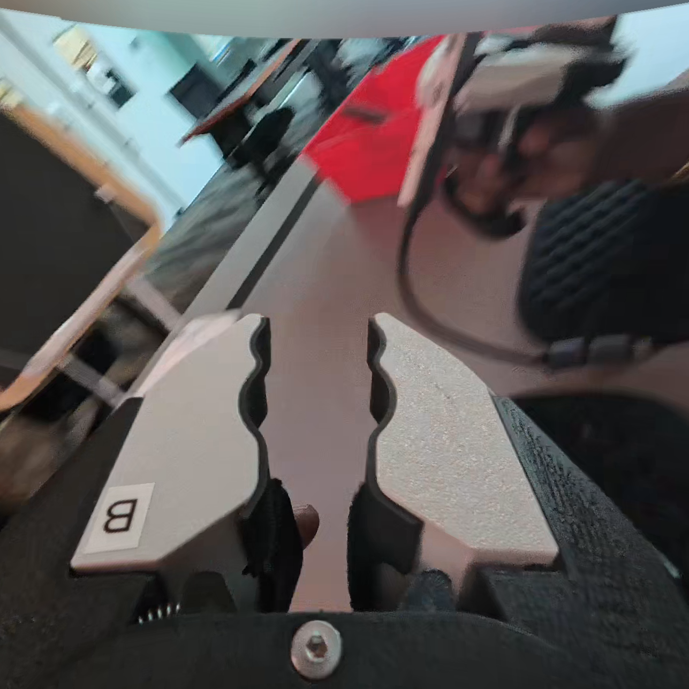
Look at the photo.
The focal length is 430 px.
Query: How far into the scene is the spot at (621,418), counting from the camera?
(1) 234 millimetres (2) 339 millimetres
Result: 1
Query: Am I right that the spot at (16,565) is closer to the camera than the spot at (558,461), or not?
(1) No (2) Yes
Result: 2
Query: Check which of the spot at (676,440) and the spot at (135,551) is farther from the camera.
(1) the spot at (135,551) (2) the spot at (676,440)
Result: 2
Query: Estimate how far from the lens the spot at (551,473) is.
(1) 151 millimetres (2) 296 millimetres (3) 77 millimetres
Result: 3
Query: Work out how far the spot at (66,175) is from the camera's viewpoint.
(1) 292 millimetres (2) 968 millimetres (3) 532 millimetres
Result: 3
